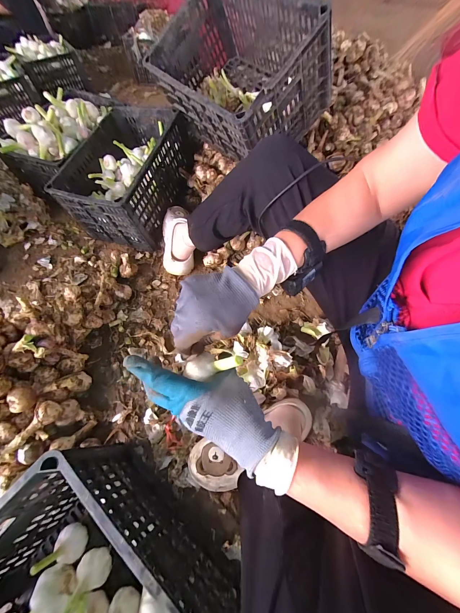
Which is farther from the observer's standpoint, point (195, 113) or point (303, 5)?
point (195, 113)

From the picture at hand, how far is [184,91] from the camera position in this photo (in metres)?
0.658

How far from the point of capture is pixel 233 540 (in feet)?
1.497

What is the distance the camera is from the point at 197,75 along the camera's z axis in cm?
84.1

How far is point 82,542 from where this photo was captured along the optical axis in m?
0.441

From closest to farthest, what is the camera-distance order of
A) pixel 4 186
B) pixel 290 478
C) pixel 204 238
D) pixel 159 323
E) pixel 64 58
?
1. pixel 290 478
2. pixel 204 238
3. pixel 159 323
4. pixel 4 186
5. pixel 64 58

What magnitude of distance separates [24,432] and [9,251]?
73.9 cm

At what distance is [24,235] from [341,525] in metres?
1.275

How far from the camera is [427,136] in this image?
0.219 m

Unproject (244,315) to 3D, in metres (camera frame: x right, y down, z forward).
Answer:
(0.018, 0.011, 0.302)

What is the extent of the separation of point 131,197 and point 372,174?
656mm

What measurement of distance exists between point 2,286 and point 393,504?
1.153 metres

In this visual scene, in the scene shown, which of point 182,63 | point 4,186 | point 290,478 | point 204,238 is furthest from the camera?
point 4,186

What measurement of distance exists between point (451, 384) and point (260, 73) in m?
1.079

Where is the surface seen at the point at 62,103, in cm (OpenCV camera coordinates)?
(-64.6, -78.6, 93.5)

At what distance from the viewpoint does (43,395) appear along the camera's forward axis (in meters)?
0.535

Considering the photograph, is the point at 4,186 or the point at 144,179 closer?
the point at 144,179

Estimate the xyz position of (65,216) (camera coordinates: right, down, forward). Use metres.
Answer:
(-0.681, -0.373, 0.997)

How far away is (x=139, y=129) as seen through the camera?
3.114ft

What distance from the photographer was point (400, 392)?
0.226 m

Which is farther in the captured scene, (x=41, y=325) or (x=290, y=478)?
(x=41, y=325)

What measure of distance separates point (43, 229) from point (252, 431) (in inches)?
46.11

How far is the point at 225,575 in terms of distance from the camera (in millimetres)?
427
